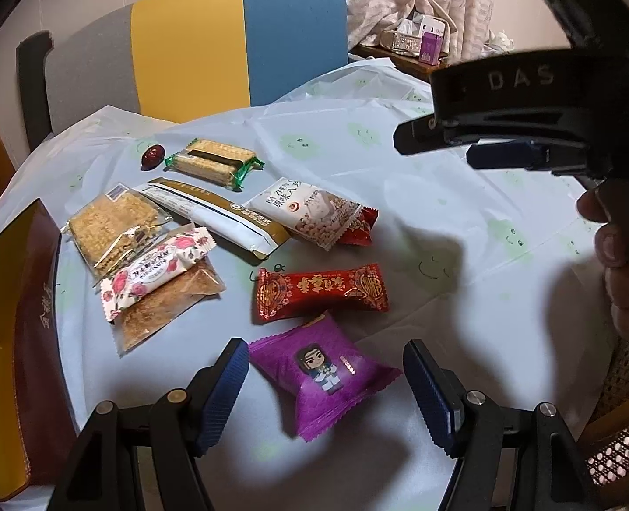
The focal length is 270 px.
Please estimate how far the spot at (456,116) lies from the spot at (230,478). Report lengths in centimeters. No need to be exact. Around 19 cm.
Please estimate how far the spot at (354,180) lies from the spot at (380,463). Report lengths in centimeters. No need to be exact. Around 25 cm.
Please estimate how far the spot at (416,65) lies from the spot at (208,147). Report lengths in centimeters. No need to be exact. Around 90 cm.
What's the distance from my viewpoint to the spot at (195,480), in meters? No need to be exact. Maybe 0.04 m.
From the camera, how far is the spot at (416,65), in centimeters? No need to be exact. Depth: 76 cm.
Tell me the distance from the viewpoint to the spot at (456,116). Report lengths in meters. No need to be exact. Estimated at 0.07 m.
